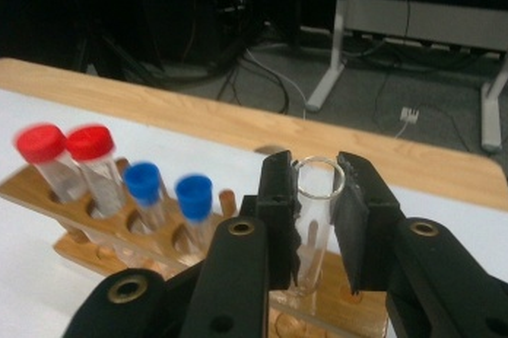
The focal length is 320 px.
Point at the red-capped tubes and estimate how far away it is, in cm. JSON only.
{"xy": [44, 146], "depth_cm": 15.7}
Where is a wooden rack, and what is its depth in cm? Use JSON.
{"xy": [83, 207], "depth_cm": 18.5}
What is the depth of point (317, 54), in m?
1.887
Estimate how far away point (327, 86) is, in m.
1.563
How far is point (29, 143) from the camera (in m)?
0.156
